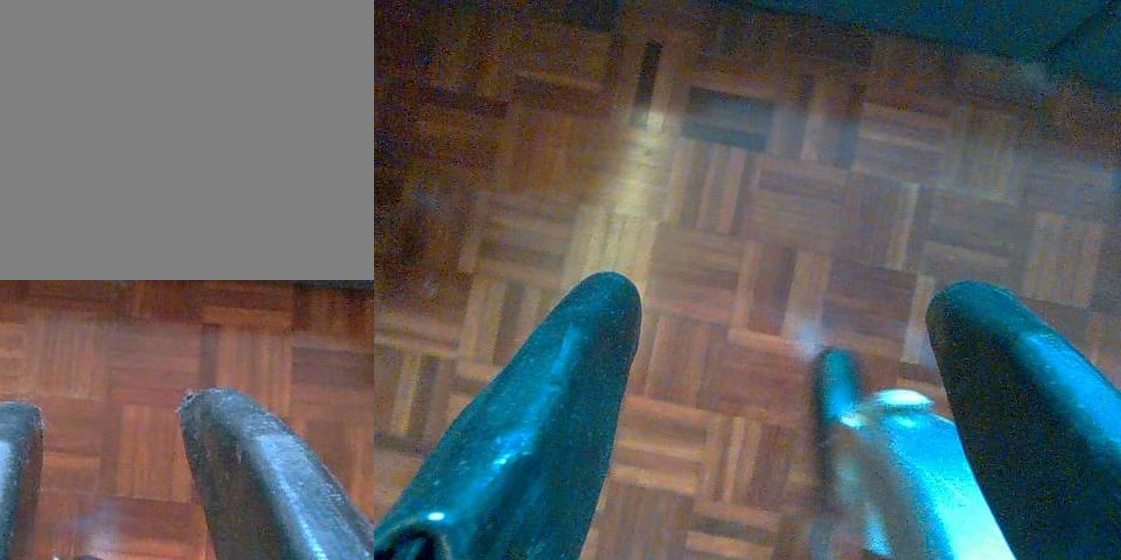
Question: What depth would a depth sensor at the camera report for the parquet floor at (125, 326)? I need it in inches. A rough figure will do. Return JSON.
Answer: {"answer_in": 28}

Question: quick check: point (113, 449) or point (251, 486) closer to cam? Return JSON.
Answer: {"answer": "point (251, 486)"}

Question: Checking: how far is point (59, 406) from my camera right now? I need it in inches. A rough figure will do. Return JSON.
Answer: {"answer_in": 28}

